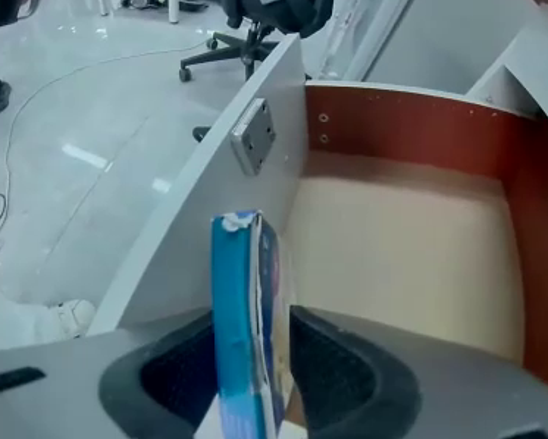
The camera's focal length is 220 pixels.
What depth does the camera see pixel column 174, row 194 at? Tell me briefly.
94 mm from the camera.
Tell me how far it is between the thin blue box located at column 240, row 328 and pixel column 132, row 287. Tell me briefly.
Best guess: 45 mm.
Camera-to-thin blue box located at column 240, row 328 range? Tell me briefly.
About 86 mm from the camera.
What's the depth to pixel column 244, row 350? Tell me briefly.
84 mm from the camera.
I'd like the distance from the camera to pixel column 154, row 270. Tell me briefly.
Depth: 82 mm.
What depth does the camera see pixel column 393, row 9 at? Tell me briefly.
Roughly 336 mm.
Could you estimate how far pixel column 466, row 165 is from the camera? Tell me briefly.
Somewhere near 223 mm.
